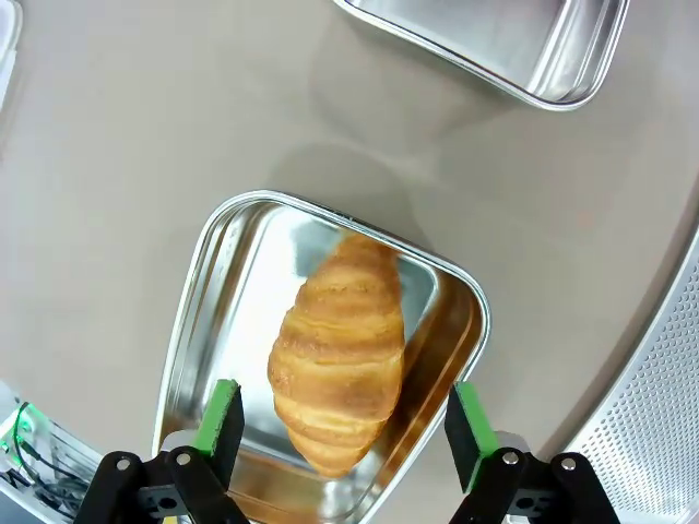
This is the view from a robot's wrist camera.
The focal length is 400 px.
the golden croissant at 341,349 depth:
18 cm
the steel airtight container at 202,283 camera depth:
17 cm
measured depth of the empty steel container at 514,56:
17 cm
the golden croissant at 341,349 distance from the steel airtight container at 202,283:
7 cm
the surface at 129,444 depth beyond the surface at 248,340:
4 cm
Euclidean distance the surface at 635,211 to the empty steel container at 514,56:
12 cm
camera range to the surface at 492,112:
18 cm
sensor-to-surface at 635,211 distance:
19 cm
